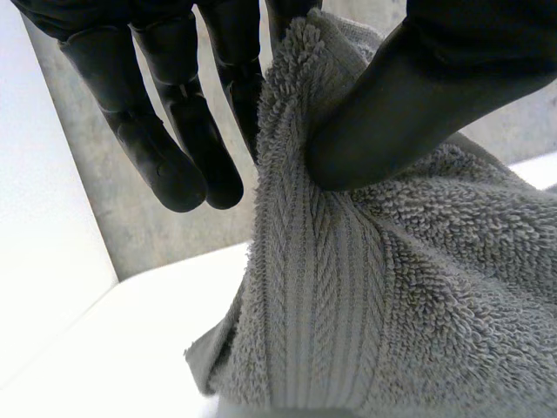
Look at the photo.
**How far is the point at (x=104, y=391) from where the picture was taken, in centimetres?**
28.4 cm

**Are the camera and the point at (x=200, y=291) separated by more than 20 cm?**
Yes

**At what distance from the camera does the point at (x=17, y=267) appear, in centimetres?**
43.5 cm

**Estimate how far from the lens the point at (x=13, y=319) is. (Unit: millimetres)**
404 mm

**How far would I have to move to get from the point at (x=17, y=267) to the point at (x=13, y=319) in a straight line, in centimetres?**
6.7 cm

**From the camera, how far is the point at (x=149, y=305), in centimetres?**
46.8 cm

